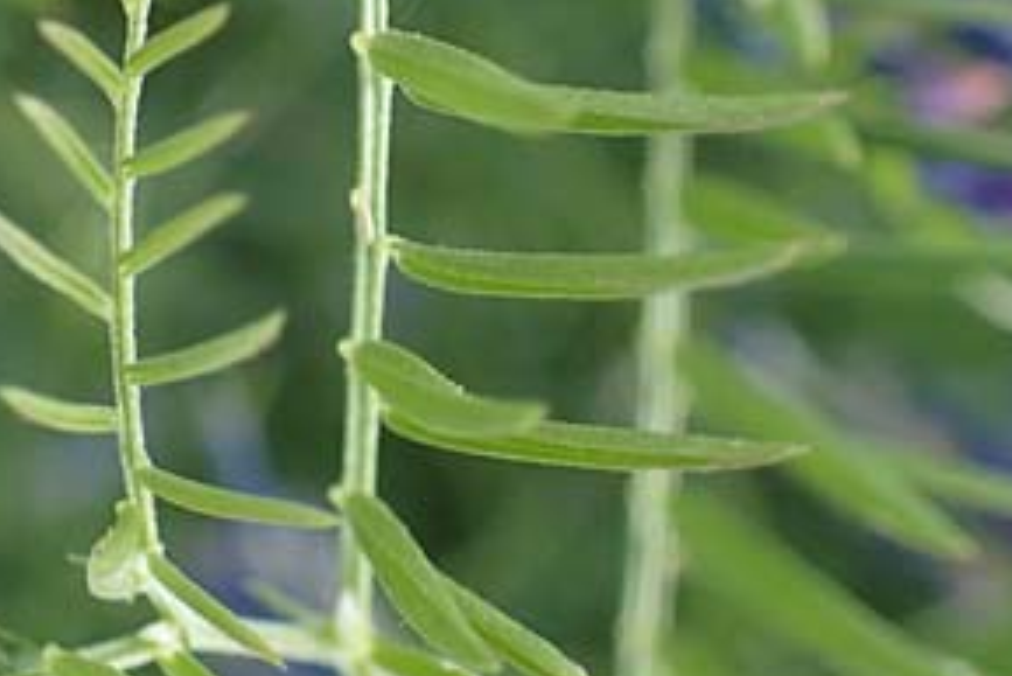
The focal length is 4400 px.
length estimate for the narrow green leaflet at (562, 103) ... 2 cm
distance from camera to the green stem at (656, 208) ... 24 cm
